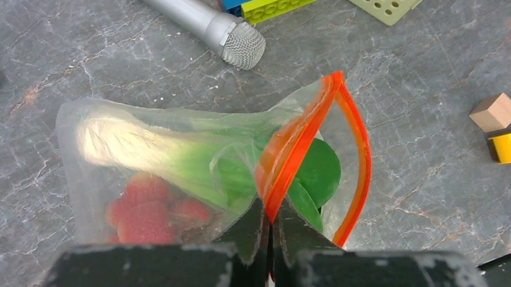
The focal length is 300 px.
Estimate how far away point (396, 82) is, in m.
0.351
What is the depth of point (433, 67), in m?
0.357
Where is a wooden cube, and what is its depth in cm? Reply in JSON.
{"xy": [495, 112], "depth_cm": 32.7}
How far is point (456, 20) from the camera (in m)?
0.368
